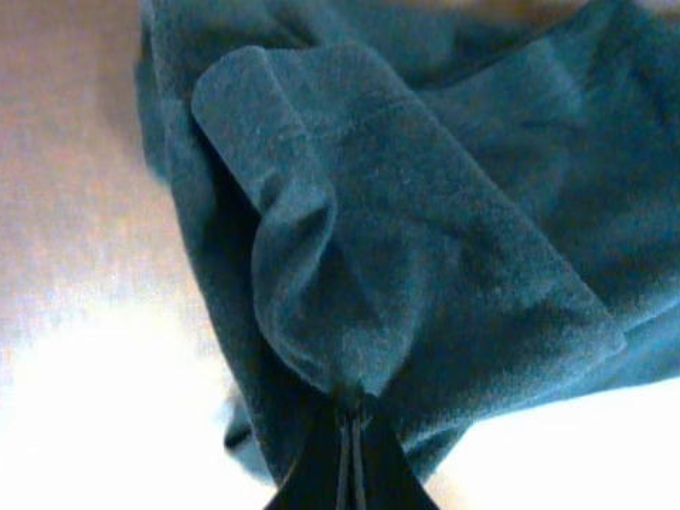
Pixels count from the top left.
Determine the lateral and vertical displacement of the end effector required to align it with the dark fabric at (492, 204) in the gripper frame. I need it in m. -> 0.056 metres right and 0.008 metres up
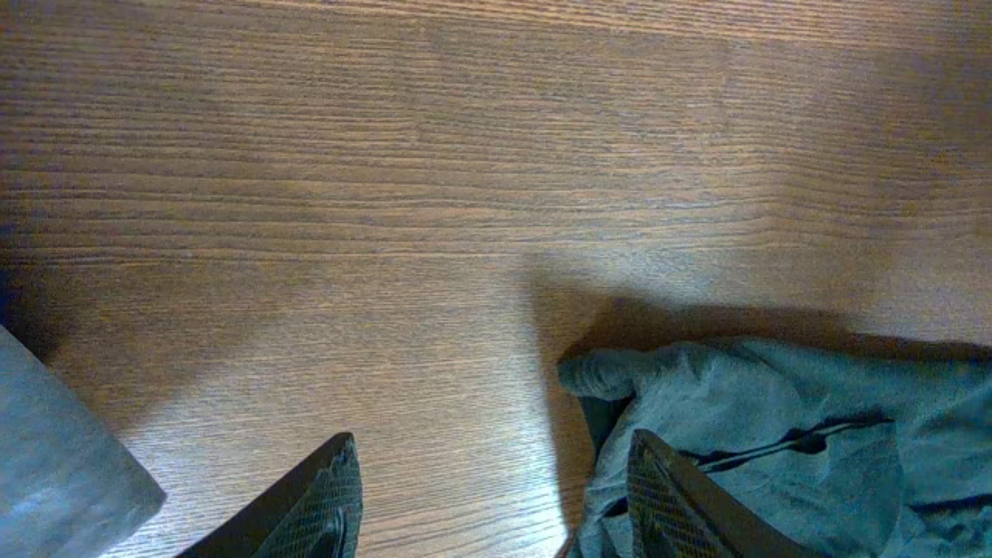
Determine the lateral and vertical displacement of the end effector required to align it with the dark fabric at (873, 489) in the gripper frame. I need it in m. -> 0.239 metres right and 0.187 metres down
